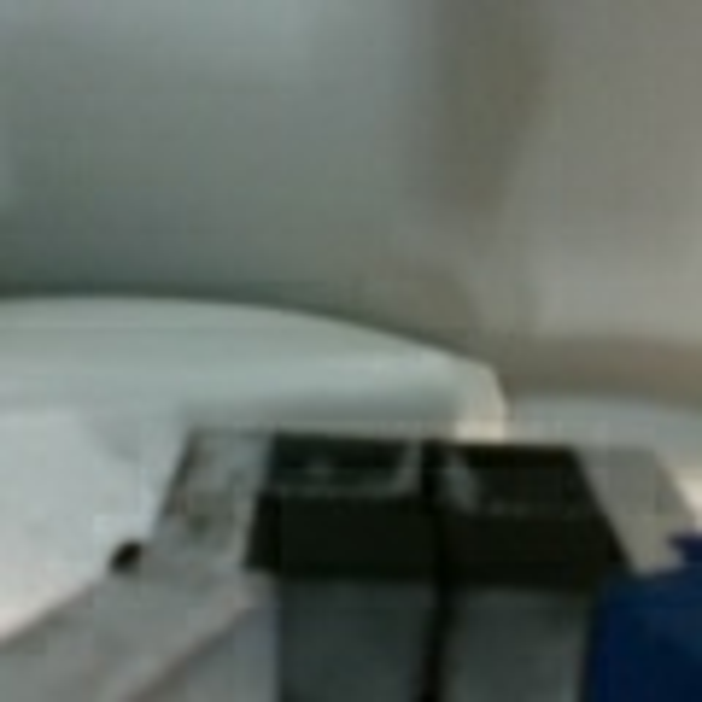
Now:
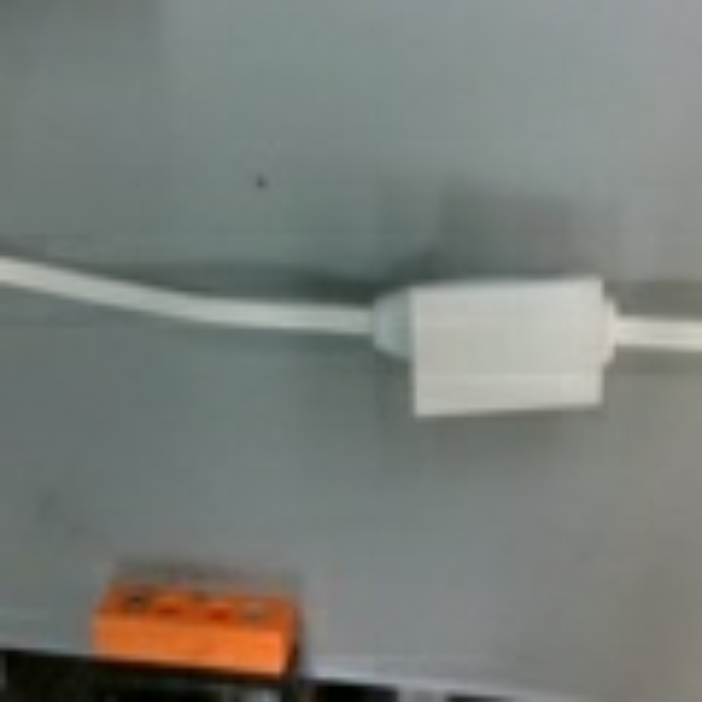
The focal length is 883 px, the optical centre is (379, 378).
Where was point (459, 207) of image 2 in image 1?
[41, 79]
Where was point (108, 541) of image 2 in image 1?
out of view
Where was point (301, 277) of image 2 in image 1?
out of view
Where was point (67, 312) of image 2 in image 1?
out of view
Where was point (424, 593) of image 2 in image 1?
out of view
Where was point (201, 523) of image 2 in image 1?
out of view
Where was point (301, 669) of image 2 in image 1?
out of view
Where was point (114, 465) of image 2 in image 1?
out of view
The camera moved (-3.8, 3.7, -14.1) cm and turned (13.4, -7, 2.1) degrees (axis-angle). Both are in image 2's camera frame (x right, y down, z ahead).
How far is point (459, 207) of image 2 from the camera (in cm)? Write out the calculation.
Same point in image 1: (41, 79)
Lens distortion: too large to triangulate
Depth ≈ 21.8 cm
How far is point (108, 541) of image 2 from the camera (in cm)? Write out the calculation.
Same point in image 1: out of view, so can't triangulate
Depth ≈ 26.9 cm
